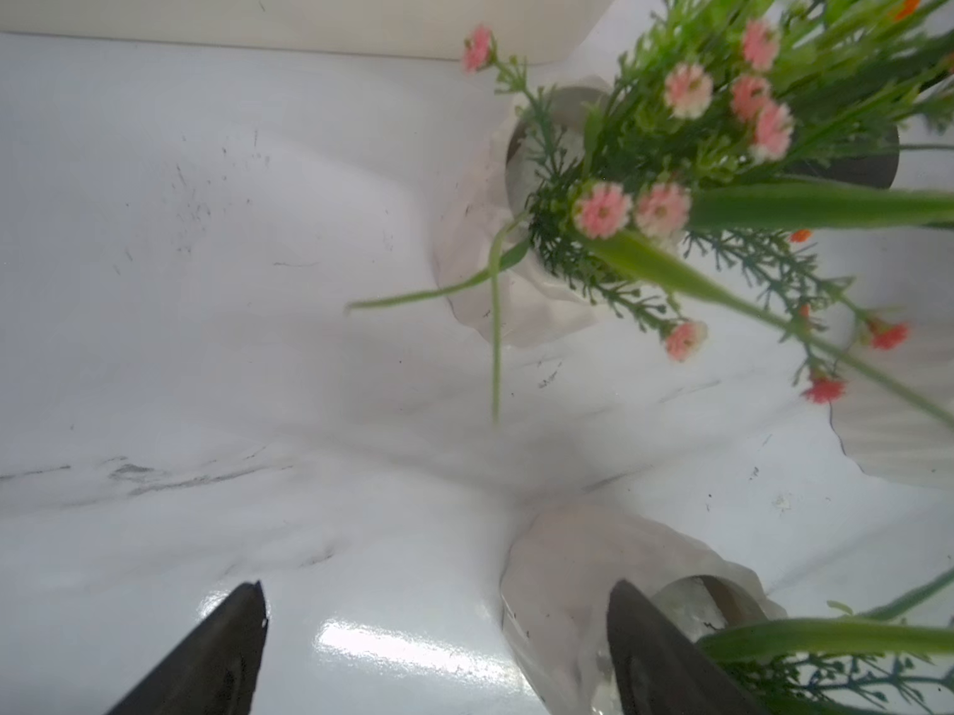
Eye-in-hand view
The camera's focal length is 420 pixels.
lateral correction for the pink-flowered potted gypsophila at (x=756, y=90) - 0.069 m to the right
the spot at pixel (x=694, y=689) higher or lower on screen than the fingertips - lower
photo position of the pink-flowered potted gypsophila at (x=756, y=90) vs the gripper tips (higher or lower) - higher
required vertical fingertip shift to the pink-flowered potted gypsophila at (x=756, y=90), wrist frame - 0.097 m up
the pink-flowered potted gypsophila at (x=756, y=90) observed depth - 0.092 m
